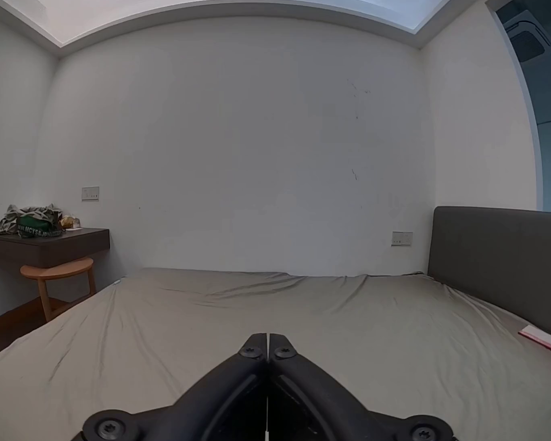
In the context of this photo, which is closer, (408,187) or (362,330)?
(362,330)

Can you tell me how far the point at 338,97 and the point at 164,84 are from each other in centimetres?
115.6

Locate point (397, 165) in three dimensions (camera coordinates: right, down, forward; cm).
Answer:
(82.8, -38.3, 139.6)

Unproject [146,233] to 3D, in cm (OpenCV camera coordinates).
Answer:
(-82.0, 7.4, 131.4)

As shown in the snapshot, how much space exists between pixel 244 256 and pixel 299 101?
103.5cm

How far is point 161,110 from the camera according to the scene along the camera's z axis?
1270mm

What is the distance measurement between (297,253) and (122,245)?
3.798ft

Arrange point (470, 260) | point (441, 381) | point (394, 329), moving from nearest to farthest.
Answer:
point (441, 381) → point (394, 329) → point (470, 260)

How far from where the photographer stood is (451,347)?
0.542 metres

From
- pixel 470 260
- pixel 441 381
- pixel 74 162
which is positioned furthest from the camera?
pixel 74 162

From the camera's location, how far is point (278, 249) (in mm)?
1377

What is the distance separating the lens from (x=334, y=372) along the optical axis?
50.5 centimetres

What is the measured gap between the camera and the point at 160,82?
1253 millimetres

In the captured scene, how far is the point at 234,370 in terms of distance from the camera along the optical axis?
71 mm

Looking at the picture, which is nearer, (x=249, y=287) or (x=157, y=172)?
(x=249, y=287)

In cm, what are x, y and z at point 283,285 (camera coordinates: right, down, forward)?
(4.4, 34.3, 118.0)

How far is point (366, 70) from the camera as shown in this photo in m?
1.344

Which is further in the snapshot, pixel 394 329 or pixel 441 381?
pixel 394 329

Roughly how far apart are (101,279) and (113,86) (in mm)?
1422

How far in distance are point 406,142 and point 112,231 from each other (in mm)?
2102

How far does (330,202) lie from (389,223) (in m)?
0.439

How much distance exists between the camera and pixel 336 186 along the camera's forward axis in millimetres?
1377

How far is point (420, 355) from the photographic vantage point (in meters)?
0.538
